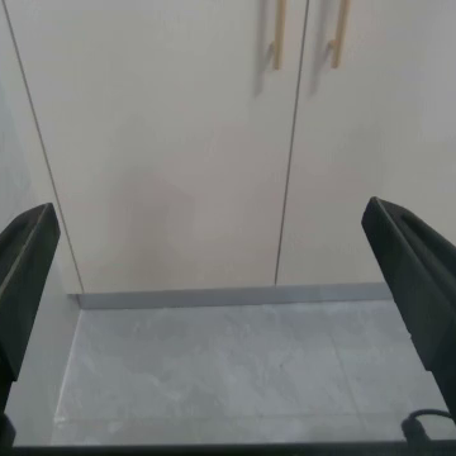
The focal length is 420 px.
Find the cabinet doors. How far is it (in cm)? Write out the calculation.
Location: (157, 127)
Edges: (44, 146), (289, 146)
Size in the image = 289 - 44 = 245 px
Actual size ≈ 35.7 cm
Depth = focal length × actual size / size in the image = 420 × 35.7 / 245 = 61.2 cm
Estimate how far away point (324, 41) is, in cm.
52.6
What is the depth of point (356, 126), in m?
0.598
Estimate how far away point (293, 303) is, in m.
0.895
